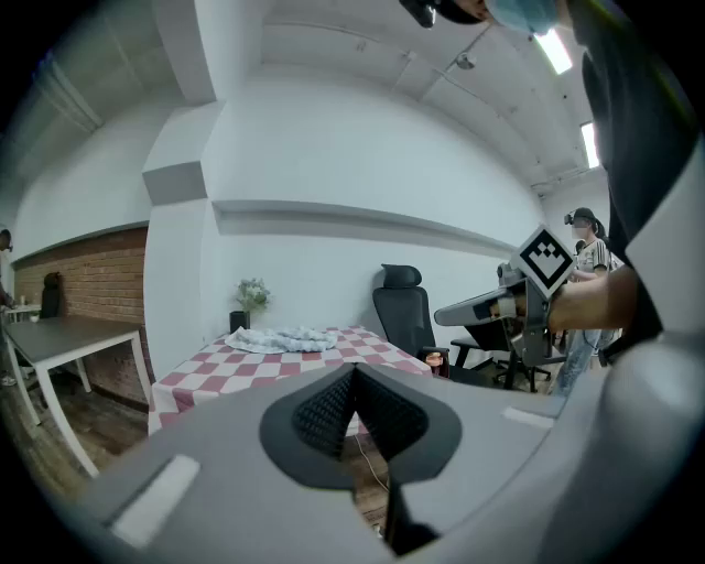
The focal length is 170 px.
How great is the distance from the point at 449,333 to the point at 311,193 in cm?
155.0

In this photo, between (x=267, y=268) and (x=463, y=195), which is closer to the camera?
(x=267, y=268)

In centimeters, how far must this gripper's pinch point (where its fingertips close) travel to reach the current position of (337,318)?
95.9

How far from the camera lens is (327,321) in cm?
102.3

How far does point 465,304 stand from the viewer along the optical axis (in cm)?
18.3

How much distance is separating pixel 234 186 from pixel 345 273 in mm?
849

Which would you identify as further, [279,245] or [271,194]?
[279,245]

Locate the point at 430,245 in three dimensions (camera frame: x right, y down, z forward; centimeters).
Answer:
(66.2, -29.6, 130.1)

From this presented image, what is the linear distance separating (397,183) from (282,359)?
1.227 m

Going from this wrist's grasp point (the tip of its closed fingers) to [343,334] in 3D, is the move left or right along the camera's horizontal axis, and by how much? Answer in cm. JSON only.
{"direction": "left", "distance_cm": 5.1}

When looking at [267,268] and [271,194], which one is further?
[267,268]

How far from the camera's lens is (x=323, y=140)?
0.894 metres

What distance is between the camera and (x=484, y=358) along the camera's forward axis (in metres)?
1.566

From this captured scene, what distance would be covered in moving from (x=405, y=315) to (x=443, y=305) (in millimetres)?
535

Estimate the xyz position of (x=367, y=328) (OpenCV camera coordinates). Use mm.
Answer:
(109, 332, 1100)

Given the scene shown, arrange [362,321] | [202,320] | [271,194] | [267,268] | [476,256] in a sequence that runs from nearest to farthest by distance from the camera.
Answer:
1. [202,320]
2. [271,194]
3. [267,268]
4. [362,321]
5. [476,256]

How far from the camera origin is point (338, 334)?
33.18 inches

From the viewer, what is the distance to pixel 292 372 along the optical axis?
1.440 feet

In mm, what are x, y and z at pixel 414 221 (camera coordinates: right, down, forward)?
(475, -438, 1161)

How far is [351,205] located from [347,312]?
66.8 cm

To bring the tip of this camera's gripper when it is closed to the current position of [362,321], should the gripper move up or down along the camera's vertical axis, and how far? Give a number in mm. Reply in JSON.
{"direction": "down", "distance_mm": 222}

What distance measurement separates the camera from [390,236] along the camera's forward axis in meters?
1.190

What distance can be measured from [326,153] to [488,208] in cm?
172.3

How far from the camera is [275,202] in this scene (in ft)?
2.725

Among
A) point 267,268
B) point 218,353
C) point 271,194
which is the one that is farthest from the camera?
point 267,268

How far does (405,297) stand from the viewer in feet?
3.494

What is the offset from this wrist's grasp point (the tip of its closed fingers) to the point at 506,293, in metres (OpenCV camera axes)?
(0.177, -0.037, 0.046)
